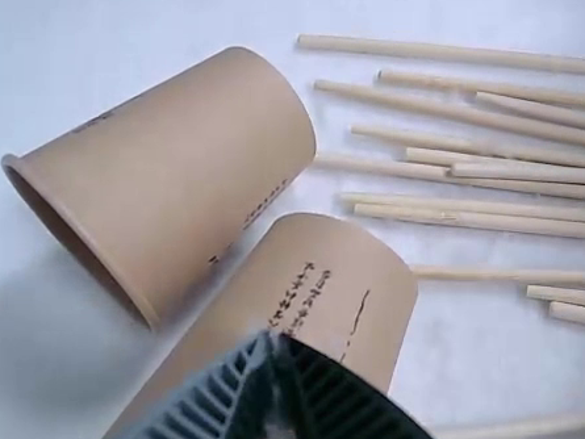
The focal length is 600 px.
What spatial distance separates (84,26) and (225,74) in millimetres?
108

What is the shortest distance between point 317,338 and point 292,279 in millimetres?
17

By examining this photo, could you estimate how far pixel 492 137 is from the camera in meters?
0.222

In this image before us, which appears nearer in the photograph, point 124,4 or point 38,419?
point 38,419

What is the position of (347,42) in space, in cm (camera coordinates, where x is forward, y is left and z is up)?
(24.2, -2.2, 7.1)

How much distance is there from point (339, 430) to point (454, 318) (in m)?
0.104

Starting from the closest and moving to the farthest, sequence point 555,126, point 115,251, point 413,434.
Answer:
1. point 413,434
2. point 115,251
3. point 555,126

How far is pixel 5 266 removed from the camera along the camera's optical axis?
0.728 feet

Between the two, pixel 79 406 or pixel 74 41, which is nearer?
pixel 79 406

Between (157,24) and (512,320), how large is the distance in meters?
0.186

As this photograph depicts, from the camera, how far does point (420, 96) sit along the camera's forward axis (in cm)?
23.1

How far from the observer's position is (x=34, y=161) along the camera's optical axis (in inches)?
6.39

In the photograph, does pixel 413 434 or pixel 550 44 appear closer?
pixel 413 434

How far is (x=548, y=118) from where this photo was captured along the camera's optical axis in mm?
220

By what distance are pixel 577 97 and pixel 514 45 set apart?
0.106 ft

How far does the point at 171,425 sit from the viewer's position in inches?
4.03

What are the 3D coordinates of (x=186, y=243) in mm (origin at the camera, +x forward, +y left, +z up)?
(172, 31, -7)

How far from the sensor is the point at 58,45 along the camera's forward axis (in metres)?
0.262

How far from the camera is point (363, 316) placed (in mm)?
149

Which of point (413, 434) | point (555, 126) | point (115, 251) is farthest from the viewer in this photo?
point (555, 126)

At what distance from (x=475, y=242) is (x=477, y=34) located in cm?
8.8

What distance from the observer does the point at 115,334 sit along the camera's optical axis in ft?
0.676

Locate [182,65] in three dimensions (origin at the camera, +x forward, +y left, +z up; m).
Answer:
(0.249, 0.046, 0.064)
